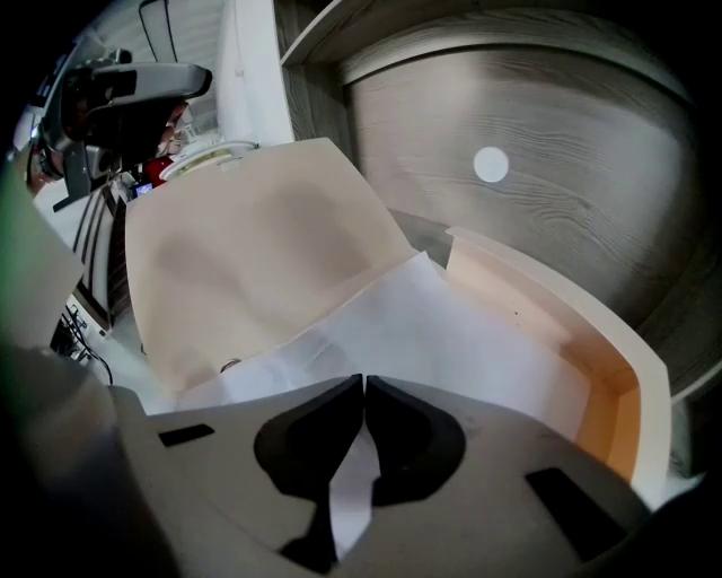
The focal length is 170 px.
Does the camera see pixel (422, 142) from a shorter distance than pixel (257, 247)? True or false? false
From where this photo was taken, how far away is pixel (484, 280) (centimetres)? 15.6cm
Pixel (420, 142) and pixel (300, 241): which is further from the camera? pixel (420, 142)
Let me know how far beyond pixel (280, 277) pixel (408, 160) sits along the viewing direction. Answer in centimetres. 9.8cm
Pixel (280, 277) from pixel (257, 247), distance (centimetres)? 4.2cm
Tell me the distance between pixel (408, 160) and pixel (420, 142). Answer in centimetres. 4.1cm
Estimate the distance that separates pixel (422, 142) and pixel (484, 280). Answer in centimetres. 24.8cm
